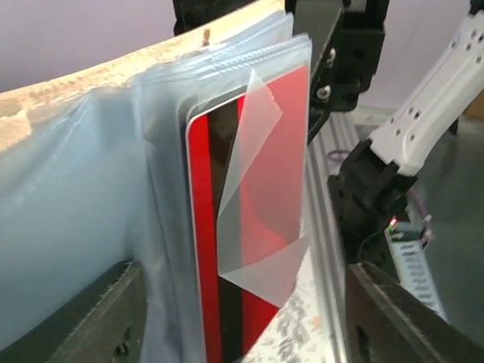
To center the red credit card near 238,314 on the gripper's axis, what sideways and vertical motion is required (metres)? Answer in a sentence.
It's 0.002 metres left and 0.022 metres down in the gripper's frame.
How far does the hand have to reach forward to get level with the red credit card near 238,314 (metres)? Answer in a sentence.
In the pointing direction, the distance still to close between the jaws and the red credit card near 238,314 is 0.011 metres.
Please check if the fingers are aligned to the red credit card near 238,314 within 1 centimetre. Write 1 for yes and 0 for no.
0
